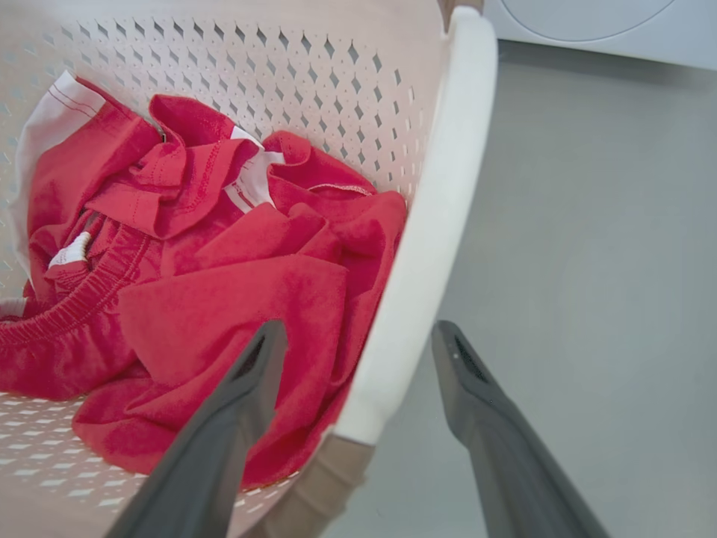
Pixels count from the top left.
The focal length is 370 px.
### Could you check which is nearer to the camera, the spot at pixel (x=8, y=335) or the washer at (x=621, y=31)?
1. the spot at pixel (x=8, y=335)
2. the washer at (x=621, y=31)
1. the spot at pixel (x=8, y=335)

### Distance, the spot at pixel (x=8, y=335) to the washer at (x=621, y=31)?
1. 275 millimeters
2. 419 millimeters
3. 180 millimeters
2. 419 millimeters

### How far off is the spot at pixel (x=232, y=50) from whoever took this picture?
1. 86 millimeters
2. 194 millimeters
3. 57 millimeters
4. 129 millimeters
2. 194 millimeters

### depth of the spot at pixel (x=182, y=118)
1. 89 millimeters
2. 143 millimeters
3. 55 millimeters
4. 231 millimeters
4. 231 millimeters

